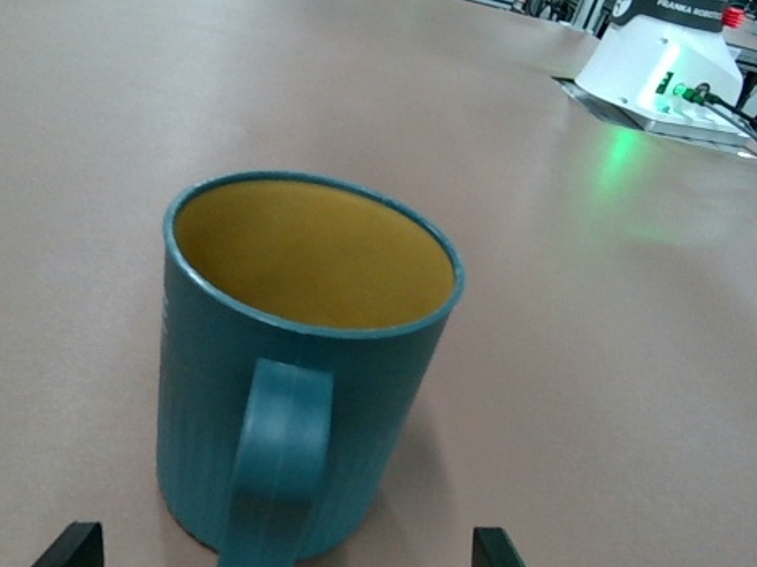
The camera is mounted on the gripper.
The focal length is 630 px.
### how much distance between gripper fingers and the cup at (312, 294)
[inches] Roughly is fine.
3

